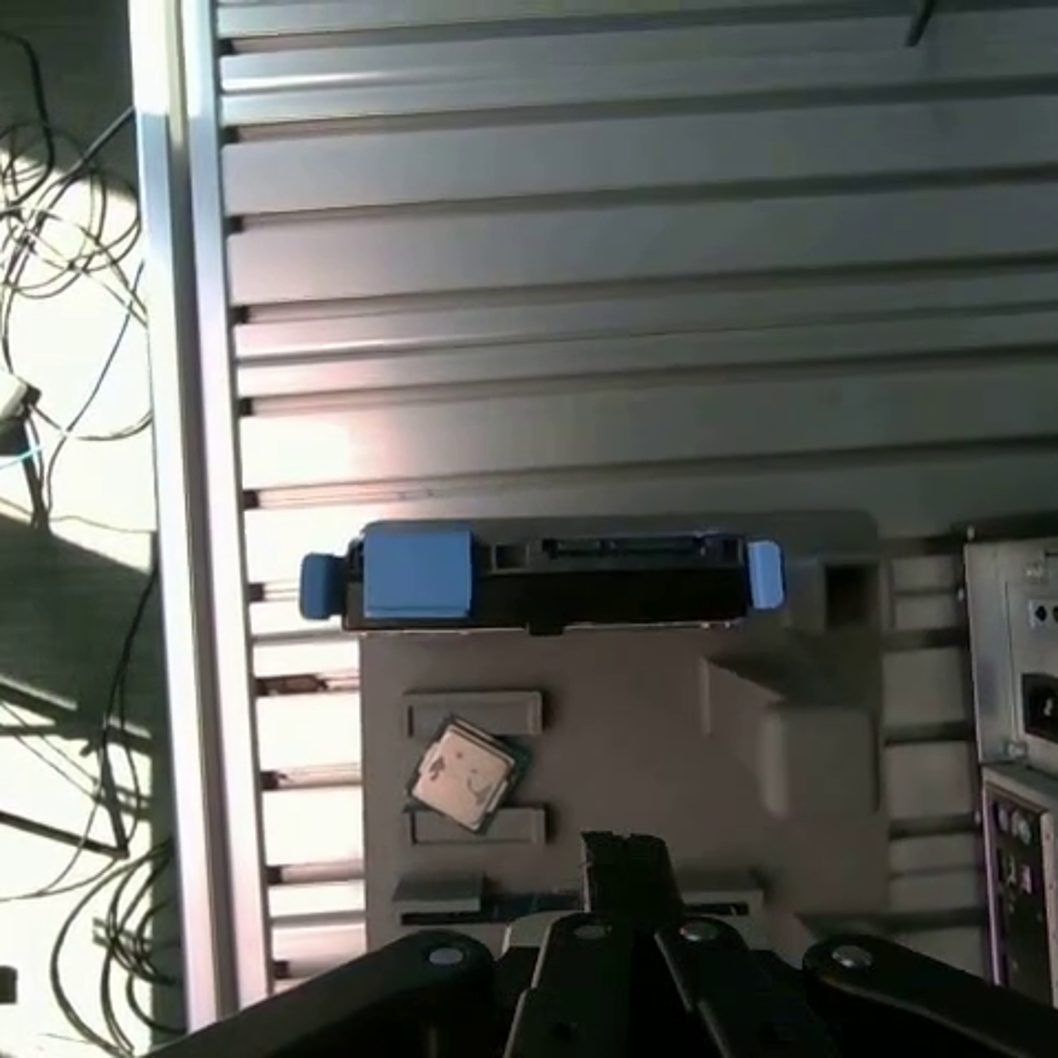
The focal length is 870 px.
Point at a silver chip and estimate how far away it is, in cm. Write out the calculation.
Pixel: (466, 776)
Endpoints: (443, 819), (488, 733)
Size in pixels = √((488 - 443)² + (819 - 733)²) = 97 px
Physical size ≈ 3.9 cm
Depth = focal length · physical size / size in pixels = 870 · 3.9 / 97 = 35.0 cm
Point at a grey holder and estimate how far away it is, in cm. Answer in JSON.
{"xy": [803, 761], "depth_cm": 22.6}
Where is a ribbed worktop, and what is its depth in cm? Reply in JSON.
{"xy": [627, 265], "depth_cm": 37.7}
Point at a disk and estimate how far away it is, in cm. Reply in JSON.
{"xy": [549, 578], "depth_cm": 21.6}
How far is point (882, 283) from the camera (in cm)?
37.8
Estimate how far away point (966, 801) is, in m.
0.37
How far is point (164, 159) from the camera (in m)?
0.37
